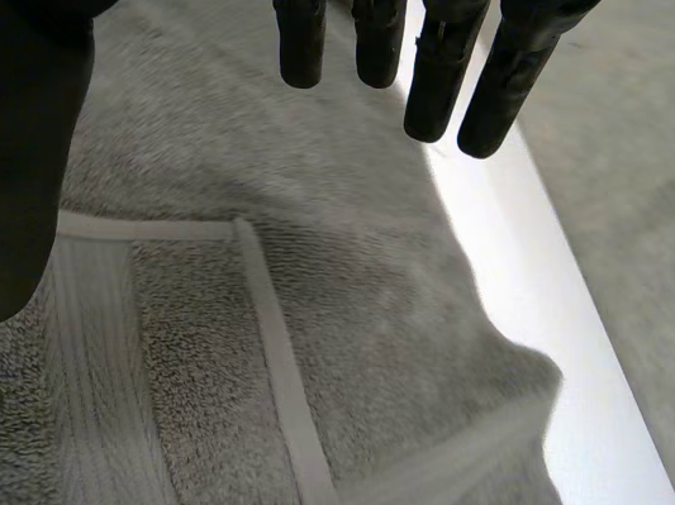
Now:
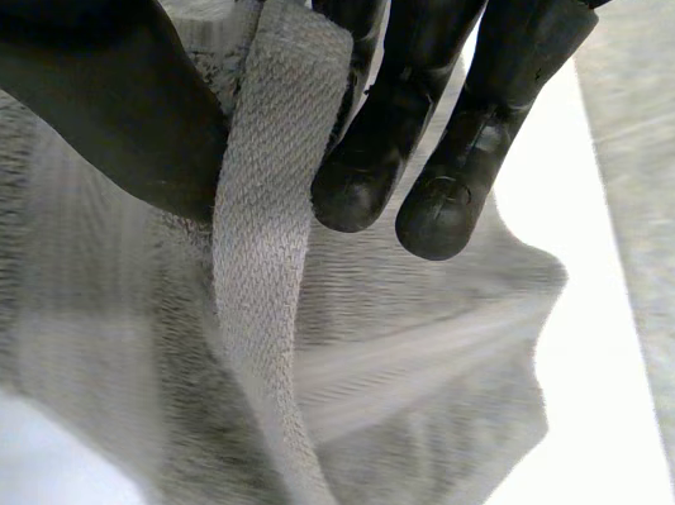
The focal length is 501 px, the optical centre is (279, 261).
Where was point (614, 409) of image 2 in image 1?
[634, 496]
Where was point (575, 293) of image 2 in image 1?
[571, 377]
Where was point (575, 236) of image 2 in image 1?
[561, 318]
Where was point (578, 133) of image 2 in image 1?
[546, 217]
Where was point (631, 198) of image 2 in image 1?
[607, 273]
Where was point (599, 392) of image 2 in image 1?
[614, 481]
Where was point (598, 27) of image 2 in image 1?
[547, 119]
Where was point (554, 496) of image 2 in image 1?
out of view
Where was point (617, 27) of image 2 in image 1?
[564, 118]
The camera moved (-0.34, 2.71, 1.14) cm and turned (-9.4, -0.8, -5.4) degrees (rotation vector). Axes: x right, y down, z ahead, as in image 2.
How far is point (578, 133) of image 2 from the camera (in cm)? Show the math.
In image 1: (546, 217)
Lens distortion: small
Corrected for the turn = (546, 217) rotated by (9.4, 0.8, 5.4) degrees = (569, 159)
Parallax in y = 159 − 133 = 26 px
Pixels from centre = 159 − 261 = -102 px
Depth = (focal length × move down − pixels from centre × move ahead) / parallax = (501 × 2.71 − (-102) × 1.14) / 26 = (1357.71 − (-116.28)) / 26 = 1473.99 / 26 = 56.7 cm
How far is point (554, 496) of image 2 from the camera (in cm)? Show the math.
In image 1: out of view, so can't triangulate
Depth ≈ 32.2 cm
